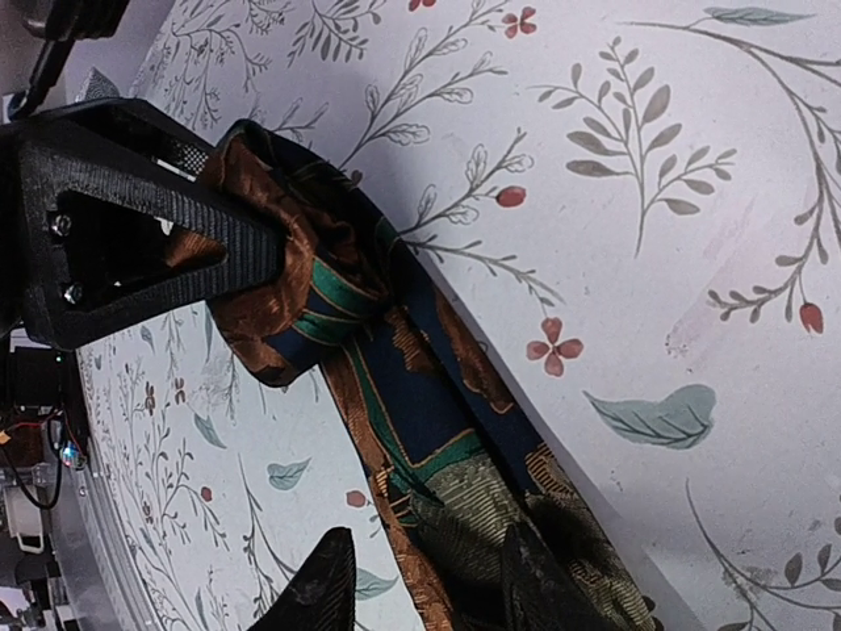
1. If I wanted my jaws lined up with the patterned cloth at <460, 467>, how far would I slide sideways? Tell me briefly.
About 8mm right, I think.
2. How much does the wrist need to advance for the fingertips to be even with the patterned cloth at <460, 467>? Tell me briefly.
Estimated 13mm.
